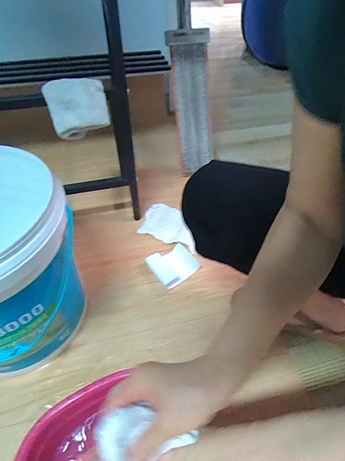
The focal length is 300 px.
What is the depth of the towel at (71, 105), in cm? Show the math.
Opposite edges: (63, 78), (82, 138)
True size ≈ 13.0 cm
Size in the image = sqrt((82 - 63)^2 + (138 - 78)^2) = 63 px
Distance = focal length * true size / size in the image = 300 * 13.0 / 63 = 61.9 cm
